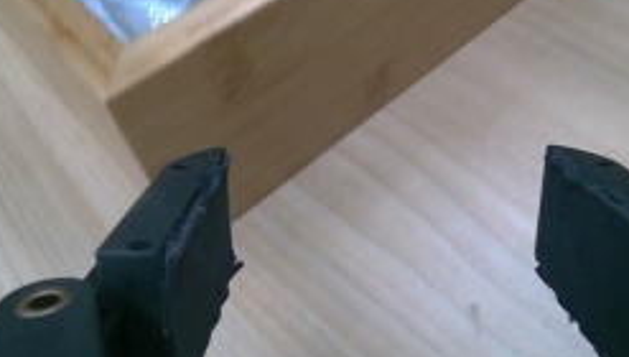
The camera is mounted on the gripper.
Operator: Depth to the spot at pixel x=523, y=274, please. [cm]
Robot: 16.7 centimetres.
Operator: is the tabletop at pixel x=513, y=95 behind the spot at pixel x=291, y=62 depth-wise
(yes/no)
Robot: Yes
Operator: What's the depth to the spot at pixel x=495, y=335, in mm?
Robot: Approximately 158 millimetres.
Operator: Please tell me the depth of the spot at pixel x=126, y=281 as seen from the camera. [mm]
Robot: 70 millimetres or so.
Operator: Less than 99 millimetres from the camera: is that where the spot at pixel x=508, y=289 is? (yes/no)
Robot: No
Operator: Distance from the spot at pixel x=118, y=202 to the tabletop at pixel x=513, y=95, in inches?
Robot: It comes to 5.8 inches.
